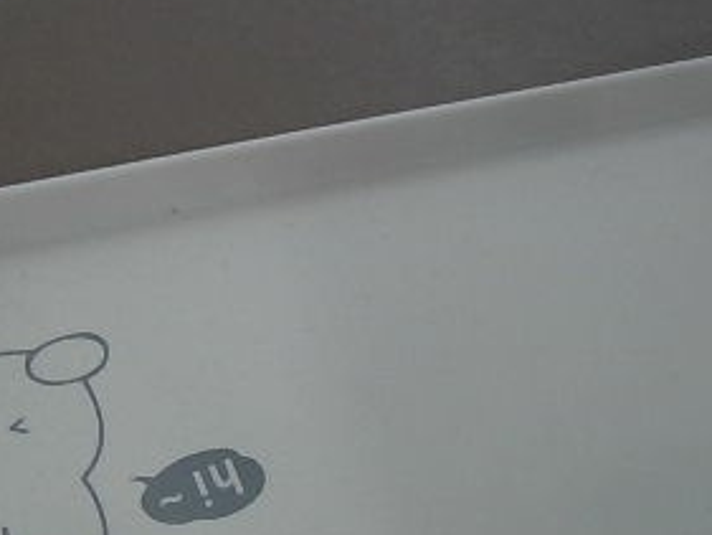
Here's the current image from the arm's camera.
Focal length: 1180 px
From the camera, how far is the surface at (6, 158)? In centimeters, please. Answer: 30.1 cm.
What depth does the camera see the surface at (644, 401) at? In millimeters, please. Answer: 288 mm.
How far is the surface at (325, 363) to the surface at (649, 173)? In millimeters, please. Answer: 104 mm.
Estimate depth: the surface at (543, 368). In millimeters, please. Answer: 289 mm.
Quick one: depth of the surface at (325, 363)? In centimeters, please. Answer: 28.3 cm.
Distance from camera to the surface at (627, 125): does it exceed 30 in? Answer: Nope.
